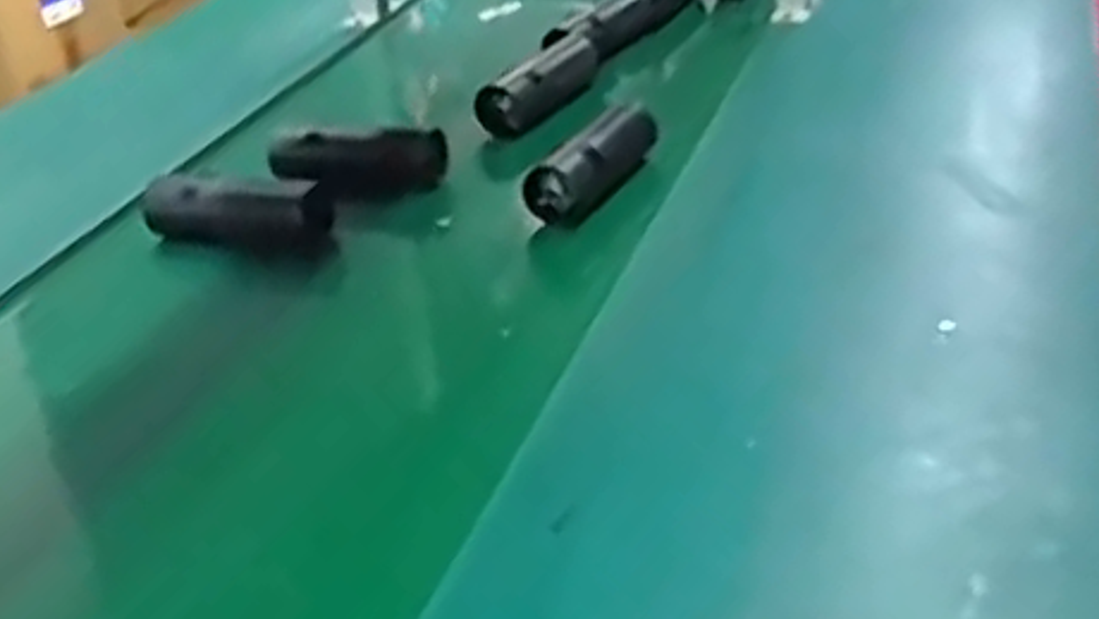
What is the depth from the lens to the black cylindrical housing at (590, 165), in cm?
121.4
